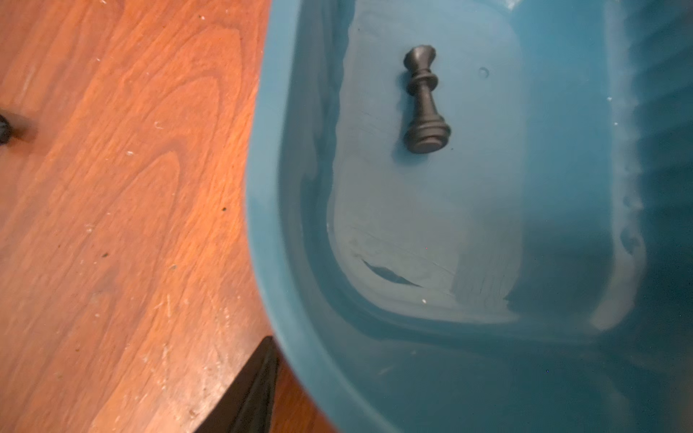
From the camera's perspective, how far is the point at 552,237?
0.361 feet

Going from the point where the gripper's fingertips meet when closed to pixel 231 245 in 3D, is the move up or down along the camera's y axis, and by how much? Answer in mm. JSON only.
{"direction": "up", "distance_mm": 38}

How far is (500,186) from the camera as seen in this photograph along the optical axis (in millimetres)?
112

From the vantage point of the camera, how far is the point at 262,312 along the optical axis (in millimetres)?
99

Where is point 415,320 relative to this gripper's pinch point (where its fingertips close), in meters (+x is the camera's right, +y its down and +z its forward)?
(0.031, -0.010, 0.004)

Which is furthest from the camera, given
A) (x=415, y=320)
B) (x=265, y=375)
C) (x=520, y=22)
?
(x=520, y=22)

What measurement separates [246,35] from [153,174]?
74mm

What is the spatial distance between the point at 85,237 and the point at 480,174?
17.1cm

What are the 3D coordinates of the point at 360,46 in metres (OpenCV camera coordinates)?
(0.011, -0.075, 0.117)

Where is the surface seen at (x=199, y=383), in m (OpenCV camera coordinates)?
(-0.054, 0.061, 0.094)

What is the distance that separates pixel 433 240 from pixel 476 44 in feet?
0.314

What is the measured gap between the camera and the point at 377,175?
0.109 metres

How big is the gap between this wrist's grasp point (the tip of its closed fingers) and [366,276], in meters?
0.029

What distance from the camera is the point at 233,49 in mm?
115

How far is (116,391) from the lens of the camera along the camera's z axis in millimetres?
91

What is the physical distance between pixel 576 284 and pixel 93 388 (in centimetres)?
20.1

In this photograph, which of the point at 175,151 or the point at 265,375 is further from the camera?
the point at 175,151

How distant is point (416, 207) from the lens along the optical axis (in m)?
0.108

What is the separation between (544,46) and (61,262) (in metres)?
0.239

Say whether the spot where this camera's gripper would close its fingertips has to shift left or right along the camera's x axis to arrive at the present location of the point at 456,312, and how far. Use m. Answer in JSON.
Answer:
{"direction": "right", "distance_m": 0.049}

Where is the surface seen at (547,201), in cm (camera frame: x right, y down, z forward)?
(9.8, -0.5, 11.2)

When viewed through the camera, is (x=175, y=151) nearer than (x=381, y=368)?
No

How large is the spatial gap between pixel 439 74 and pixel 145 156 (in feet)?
0.457

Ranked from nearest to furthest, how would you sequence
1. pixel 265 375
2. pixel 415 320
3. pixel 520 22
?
pixel 265 375 → pixel 415 320 → pixel 520 22

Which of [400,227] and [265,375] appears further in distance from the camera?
[400,227]

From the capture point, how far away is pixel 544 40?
12.5 cm

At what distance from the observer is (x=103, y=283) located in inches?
3.79
